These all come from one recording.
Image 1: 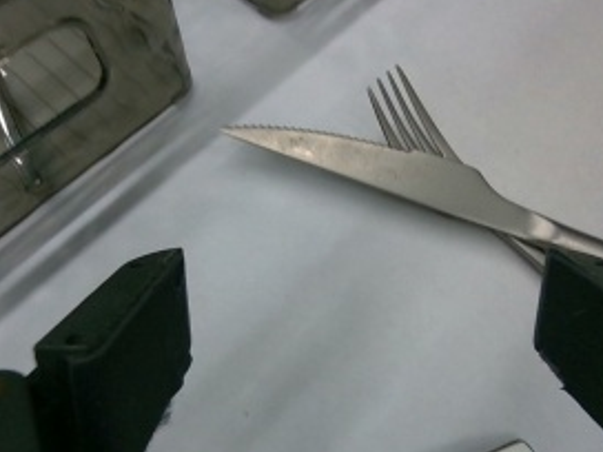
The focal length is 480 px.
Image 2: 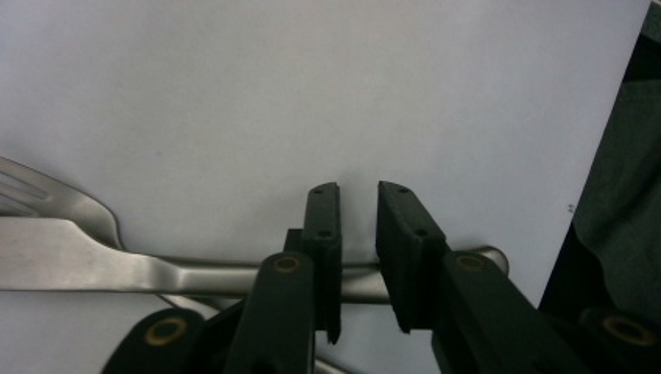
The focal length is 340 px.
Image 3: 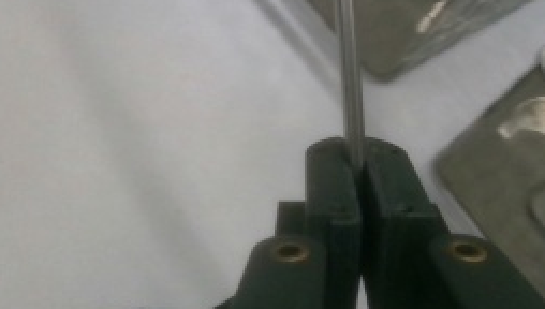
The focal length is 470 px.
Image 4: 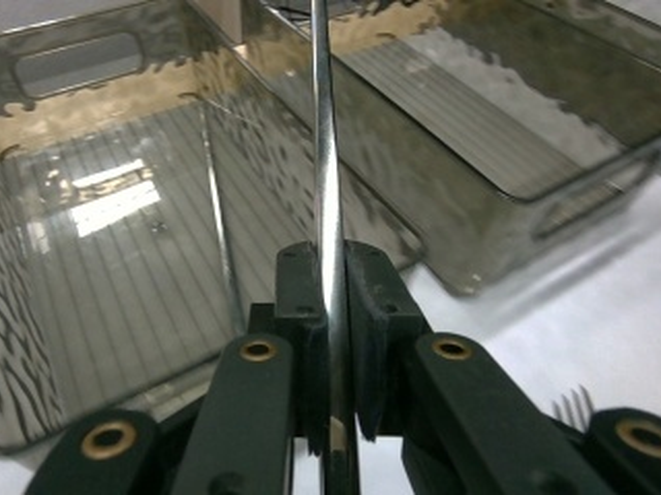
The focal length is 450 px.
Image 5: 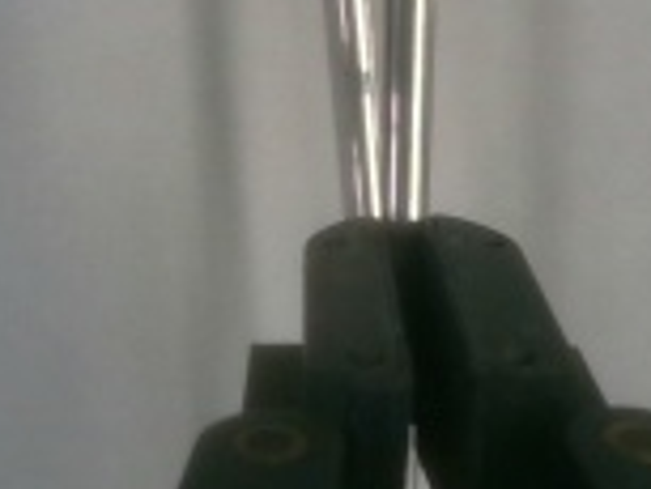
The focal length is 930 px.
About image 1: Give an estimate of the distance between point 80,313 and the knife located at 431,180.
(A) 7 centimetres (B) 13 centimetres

(B)

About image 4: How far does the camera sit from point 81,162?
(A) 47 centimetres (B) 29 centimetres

(B)

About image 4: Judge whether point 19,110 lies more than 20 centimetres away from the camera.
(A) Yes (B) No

(A)

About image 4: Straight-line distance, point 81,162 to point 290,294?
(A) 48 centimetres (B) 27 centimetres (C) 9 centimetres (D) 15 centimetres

(B)

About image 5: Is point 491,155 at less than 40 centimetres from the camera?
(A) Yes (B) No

(A)

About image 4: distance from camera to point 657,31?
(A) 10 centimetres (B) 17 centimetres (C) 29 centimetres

(C)

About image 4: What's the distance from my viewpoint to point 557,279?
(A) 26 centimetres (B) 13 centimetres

(A)

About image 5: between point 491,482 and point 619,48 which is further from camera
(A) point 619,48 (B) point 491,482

(A)

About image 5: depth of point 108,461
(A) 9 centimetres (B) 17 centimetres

(B)

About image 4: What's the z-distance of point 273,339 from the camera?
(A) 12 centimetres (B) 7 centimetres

(B)

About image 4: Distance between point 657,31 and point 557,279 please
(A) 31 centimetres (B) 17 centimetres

(B)

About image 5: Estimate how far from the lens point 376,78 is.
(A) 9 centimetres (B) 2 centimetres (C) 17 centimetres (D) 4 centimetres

(C)

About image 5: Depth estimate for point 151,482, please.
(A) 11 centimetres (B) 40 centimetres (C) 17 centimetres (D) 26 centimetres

(C)

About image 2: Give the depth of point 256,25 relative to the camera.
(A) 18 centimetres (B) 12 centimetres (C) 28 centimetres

(B)

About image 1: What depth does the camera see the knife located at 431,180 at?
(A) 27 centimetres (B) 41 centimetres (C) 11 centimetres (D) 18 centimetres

(D)

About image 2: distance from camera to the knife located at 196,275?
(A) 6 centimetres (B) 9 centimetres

(B)

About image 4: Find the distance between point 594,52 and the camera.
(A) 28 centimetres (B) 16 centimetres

(A)

